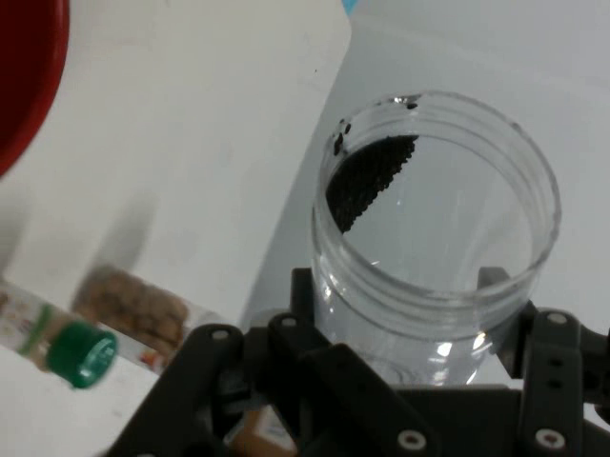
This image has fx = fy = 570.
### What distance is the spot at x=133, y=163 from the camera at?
About 47.8 centimetres.

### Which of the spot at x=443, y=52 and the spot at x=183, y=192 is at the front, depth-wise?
The spot at x=183, y=192.

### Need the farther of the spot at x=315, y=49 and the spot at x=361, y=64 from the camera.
The spot at x=361, y=64.

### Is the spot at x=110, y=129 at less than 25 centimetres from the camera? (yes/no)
No.

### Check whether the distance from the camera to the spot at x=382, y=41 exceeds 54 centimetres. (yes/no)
Yes.

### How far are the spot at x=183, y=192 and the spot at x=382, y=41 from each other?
About 69.3 centimetres.

